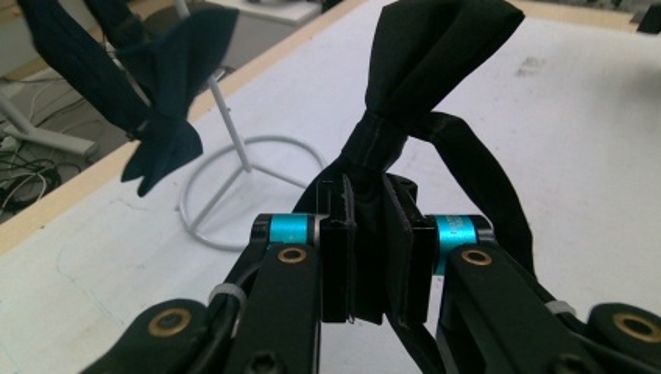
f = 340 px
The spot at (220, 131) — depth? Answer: Roughly 37.1 cm.
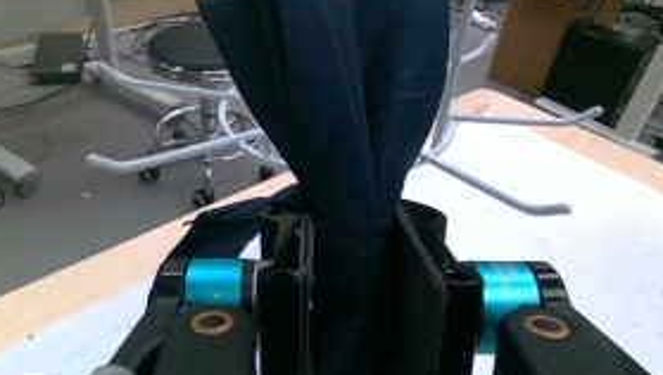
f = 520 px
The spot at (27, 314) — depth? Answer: Roughly 37.5 cm.
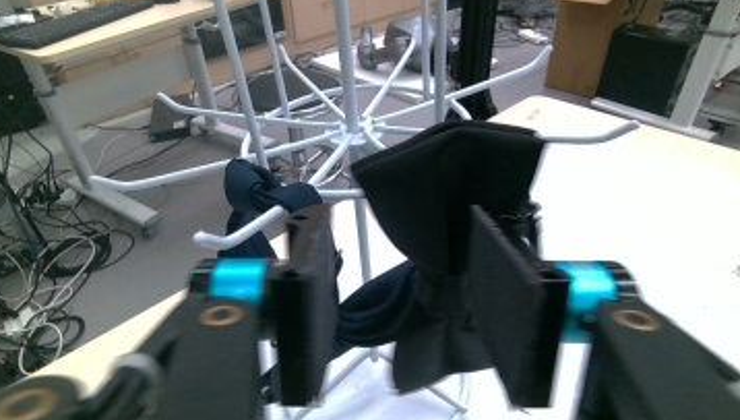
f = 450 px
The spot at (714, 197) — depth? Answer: Roughly 48.4 cm.
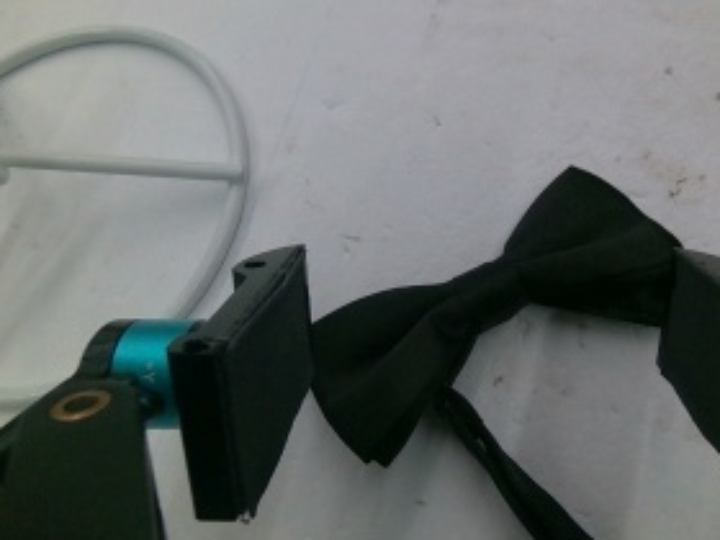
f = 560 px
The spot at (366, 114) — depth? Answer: Roughly 18.4 cm.
